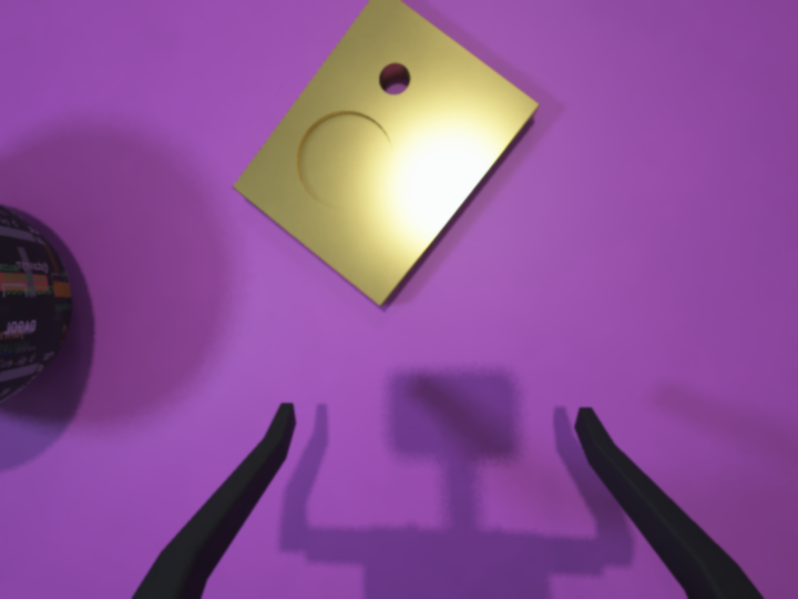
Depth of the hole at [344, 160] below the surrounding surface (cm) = 0.3
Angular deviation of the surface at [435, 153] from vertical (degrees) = 90
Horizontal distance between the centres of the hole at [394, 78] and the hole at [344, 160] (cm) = 3.7
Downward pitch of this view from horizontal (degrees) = 84
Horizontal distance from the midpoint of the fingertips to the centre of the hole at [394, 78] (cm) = 12.7
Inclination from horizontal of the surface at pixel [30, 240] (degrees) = 72
